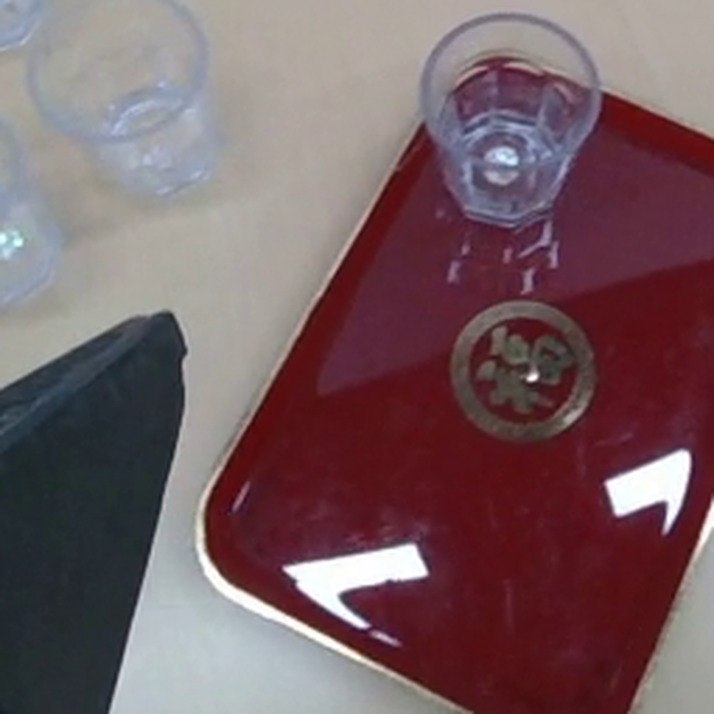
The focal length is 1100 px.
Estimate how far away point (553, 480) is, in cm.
40.4
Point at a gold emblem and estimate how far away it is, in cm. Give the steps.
Pixel: (522, 357)
Edges: (452, 371), (595, 371)
Size in pixels = 595 - 452 = 143 px
True size ≈ 5.5 cm
Distance = focal length · true size / size in pixels = 1100 · 5.5 / 143 = 42.3 cm
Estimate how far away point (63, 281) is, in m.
0.43
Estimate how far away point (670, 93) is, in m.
0.47
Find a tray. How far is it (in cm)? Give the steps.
Pixel: (471, 488)
Edges: (384, 670), (658, 115)
Size in pixels = √((658 - 384)² + (670 - 115)²) = 619 px
True size ≈ 23.7 cm
Distance = focal length · true size / size in pixels = 1100 · 23.7 / 619 = 42.1 cm
